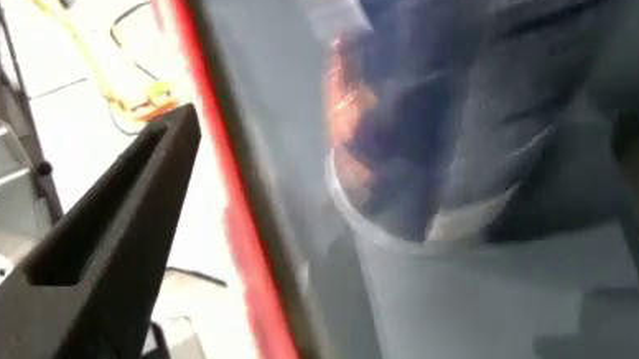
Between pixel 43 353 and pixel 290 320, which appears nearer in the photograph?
pixel 43 353

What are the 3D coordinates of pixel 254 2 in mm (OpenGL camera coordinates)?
(-29, 80, -244)

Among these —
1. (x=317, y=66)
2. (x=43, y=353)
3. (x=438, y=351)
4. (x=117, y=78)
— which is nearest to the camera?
(x=43, y=353)

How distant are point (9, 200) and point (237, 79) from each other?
23.3cm

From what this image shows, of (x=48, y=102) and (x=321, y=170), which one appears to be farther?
(x=48, y=102)

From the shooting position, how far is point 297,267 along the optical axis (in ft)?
0.64

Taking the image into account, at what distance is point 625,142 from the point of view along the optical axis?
0.360ft

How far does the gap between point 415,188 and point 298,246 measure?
0.08 m

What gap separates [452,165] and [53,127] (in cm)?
140.2

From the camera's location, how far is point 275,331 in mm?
186

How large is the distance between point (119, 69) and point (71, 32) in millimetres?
204

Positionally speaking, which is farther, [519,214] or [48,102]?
[48,102]

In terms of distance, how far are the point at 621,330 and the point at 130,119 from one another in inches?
49.54

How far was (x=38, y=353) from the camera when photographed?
7.1 cm

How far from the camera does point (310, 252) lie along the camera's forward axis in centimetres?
19.5

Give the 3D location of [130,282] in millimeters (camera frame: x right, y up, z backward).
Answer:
(-30, -16, -92)

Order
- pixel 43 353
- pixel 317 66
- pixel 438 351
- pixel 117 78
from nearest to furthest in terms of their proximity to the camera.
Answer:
1. pixel 43 353
2. pixel 438 351
3. pixel 317 66
4. pixel 117 78

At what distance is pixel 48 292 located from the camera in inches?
3.11

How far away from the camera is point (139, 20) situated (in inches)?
55.05

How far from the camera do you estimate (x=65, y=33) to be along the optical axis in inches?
57.14

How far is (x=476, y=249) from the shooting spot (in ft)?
0.61

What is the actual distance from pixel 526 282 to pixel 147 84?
126.1 centimetres

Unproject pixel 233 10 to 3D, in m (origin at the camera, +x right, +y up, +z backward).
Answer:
(-0.038, 0.076, -0.243)
